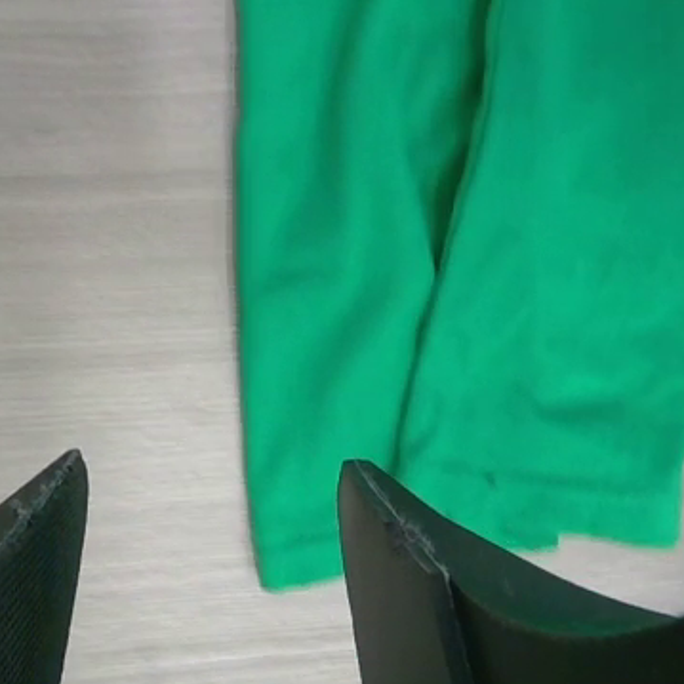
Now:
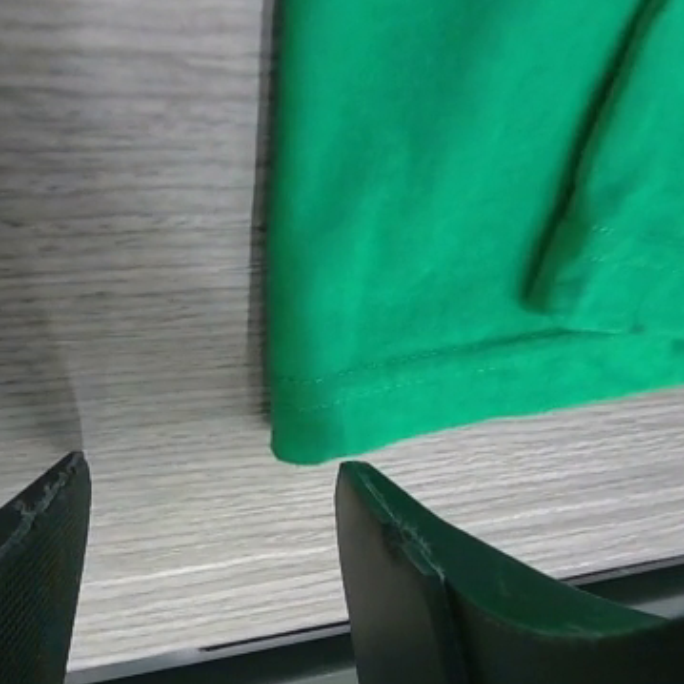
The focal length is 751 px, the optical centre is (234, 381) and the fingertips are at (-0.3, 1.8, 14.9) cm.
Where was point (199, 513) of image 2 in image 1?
[227, 623]
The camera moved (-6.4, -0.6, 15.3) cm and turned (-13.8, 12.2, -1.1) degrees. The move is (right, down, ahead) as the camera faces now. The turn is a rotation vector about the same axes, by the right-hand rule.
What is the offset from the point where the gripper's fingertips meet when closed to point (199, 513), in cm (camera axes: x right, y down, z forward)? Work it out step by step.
Match in image 1: (227, 623)
Lens distortion: small
With the camera's turn undone = (227, 623) rotated by (13.8, -12.2, 1.1) degrees = (65, 436)
Shift in x = 65 − 199 = -134 px
Pixels from centre = 65 − 234 = -169 px
Depth = (focal length × move right − pixels from centre × move ahead) / shift = (751 × (-6.4) − (-169) × 15.3) / (-134) = (-4806.4 − (-2585.7)) / (-134) = -2220.7 / (-134) = 16.6 cm
Right of the camera = (x − centre x) × depth / focal length = (199 − 234) × 16.6 / 751 = -0.8 cm
Down from the camera = (y − centre y) × depth / focal length = (513 − 381) × 16.6 / 751 = 2.9 cm
Offset = (right, down, depth) − fingertips = (-0.8, 2.9, 16.6) − (-0.3, 1.8, 14.9) = (-0.5, 1.1, 1.7) cm
Between the fingers? no
